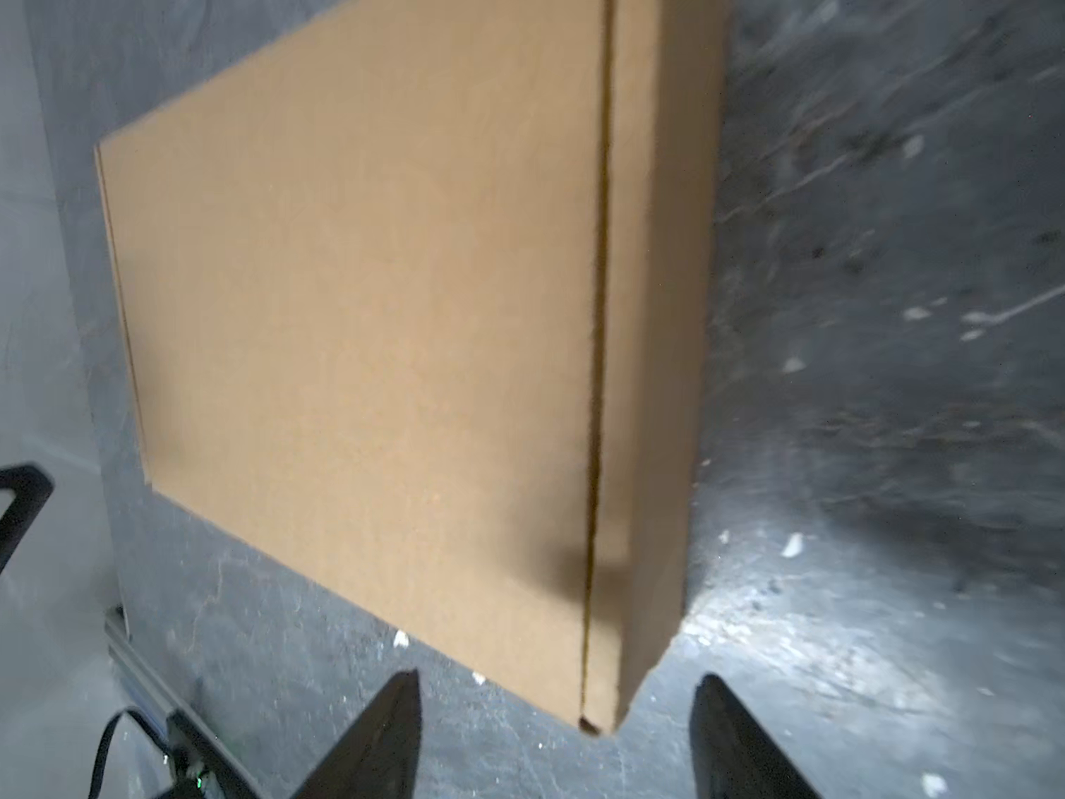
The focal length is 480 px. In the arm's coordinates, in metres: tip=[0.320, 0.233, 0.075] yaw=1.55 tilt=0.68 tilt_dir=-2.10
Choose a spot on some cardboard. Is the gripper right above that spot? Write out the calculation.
Cardboard: pixel (410, 216)
Going straight down, the gripper lands at: (596, 651)
Offset right in the picture ~ -0.052 m
Offset up in the picture ~ 0.095 m
Picture right, in the arm's axes = (cos(yaw), sin(yaw)) = (cos(1.55), sin(1.55)) = (0.021, 1.000)
Picture up, in the arm's axes = (-sin(yaw), cos(yaw)) = (-1.000, 0.021)
Move = offset right * picture right + offset up * picture up = -0.052 * (0.021, 1.000) + 0.095 * (-1.000, 0.021) = (-0.096, -0.050) m
Goal = tip + move = (0.320, 0.233) + (-0.096, -0.050) = (0.224, 0.183) m
Distance to move = sqrt((-0.096)**2 + (-0.050)**2) = 0.108 m
Lined up (within 0.02 m)? 0.108 >= 0.02, so no
